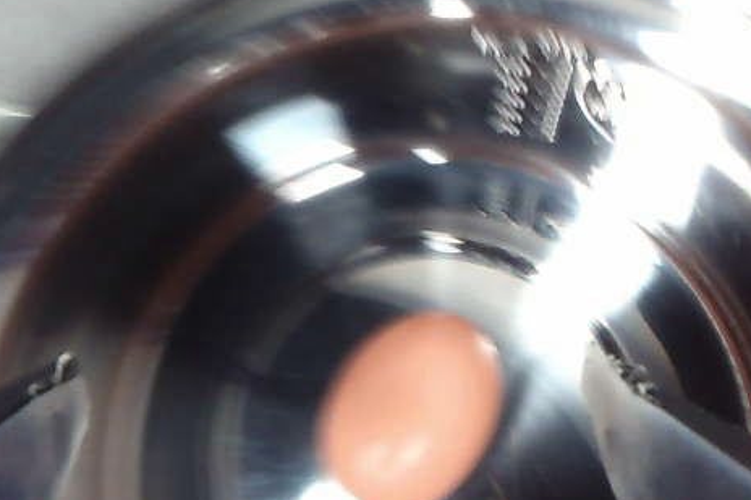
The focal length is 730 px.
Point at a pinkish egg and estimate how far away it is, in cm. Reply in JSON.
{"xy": [410, 413], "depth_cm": 18.7}
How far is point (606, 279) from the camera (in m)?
0.230
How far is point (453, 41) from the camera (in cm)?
18.4
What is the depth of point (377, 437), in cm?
18.7
